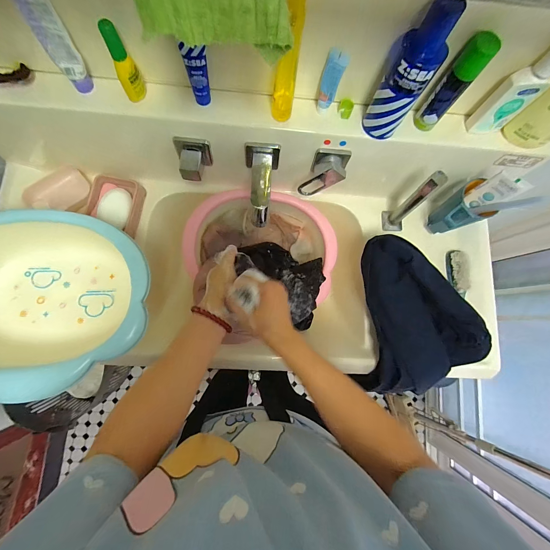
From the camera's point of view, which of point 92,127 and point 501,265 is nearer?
point 92,127

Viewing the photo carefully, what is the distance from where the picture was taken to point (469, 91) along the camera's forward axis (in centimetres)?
42.9

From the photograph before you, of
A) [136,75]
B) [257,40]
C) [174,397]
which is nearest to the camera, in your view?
[257,40]

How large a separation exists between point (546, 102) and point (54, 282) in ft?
2.730

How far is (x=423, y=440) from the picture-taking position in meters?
1.318

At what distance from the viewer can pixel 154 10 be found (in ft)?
0.677

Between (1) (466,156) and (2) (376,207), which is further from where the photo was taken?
(2) (376,207)

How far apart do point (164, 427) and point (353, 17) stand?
59.0 cm

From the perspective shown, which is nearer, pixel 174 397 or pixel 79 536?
pixel 79 536

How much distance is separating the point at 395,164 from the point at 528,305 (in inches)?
37.04

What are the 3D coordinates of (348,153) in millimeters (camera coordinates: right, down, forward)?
(124, -205, 461)

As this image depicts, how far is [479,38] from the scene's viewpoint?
32.0 centimetres

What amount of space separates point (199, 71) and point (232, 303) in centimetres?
31.4

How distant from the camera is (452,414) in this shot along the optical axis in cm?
118.6

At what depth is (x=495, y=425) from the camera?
4.221 ft

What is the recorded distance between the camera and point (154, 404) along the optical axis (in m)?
0.310

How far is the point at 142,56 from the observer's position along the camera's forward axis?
39.2 centimetres

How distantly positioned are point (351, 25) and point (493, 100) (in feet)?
0.758

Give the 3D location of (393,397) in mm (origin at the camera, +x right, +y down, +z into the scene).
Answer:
(548, 564, 1259)

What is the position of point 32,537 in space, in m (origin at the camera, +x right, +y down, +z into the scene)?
(-0.168, 0.182, 0.189)

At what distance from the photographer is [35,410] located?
1.017 meters

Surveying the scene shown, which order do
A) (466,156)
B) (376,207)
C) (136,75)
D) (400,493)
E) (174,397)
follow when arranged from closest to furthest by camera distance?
(400,493) → (174,397) → (136,75) → (466,156) → (376,207)

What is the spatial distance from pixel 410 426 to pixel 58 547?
4.383ft
